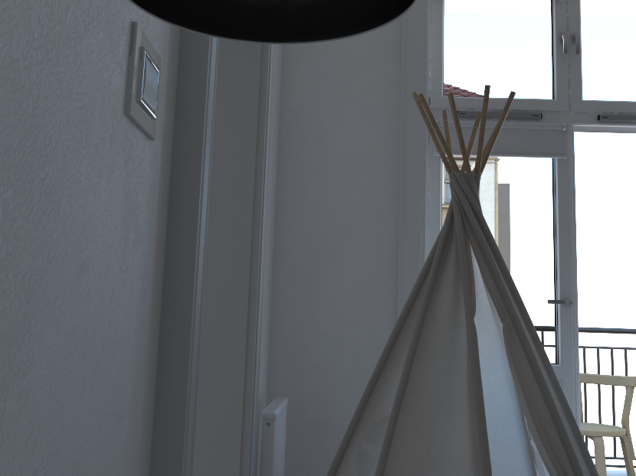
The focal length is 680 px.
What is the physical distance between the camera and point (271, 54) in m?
2.09

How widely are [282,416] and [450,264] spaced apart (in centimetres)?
78

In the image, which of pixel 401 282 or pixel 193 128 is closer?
pixel 193 128

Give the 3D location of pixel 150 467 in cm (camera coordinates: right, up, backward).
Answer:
(-26, -35, -106)

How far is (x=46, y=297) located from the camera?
673mm

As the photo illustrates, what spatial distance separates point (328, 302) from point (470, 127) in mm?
985

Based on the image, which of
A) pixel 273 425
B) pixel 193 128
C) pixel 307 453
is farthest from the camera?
pixel 307 453

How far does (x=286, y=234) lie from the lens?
9.15 feet

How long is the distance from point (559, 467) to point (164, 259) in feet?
4.06

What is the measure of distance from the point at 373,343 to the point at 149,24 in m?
1.94

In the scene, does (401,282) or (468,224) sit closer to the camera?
(468,224)

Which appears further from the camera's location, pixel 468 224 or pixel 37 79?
pixel 468 224

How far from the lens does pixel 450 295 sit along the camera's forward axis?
201cm

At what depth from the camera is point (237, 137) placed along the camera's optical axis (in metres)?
2.00

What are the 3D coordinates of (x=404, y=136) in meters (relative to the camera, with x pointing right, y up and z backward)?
(0.36, 0.42, -2.79)

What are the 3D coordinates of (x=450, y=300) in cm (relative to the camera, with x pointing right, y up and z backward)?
(39, -18, -200)

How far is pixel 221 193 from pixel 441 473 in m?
0.98

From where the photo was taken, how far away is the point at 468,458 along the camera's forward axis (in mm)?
1764

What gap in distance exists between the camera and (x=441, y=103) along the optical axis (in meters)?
2.97

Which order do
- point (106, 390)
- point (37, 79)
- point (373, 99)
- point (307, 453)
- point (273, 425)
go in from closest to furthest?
1. point (37, 79)
2. point (106, 390)
3. point (273, 425)
4. point (307, 453)
5. point (373, 99)

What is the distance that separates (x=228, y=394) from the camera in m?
1.90

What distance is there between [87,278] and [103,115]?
195mm

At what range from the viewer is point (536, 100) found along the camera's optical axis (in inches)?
116
